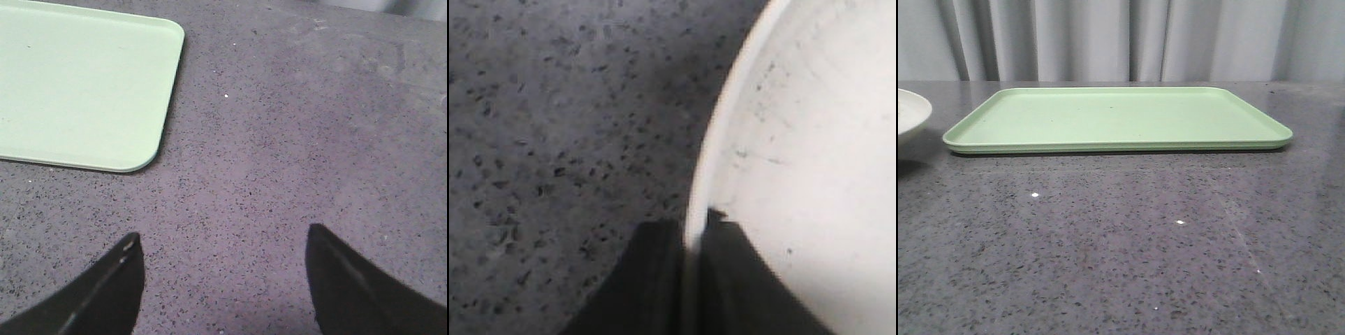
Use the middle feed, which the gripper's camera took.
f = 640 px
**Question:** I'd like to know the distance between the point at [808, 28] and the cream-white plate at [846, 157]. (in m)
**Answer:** 0.033

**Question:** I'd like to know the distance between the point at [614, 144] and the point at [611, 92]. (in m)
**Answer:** 0.014

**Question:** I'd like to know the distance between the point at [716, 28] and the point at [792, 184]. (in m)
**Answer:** 0.058

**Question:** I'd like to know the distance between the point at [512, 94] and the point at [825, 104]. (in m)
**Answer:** 0.079

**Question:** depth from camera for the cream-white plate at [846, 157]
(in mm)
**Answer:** 160

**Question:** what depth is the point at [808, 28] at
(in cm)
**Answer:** 15.2

